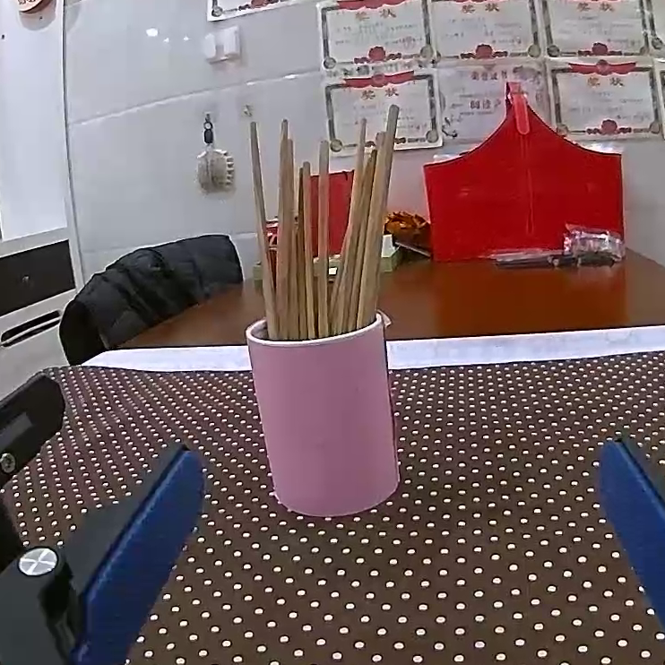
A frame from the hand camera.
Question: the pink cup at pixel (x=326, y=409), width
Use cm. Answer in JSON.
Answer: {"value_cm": 7.5}

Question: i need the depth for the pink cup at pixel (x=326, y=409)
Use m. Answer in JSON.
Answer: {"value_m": 0.287}

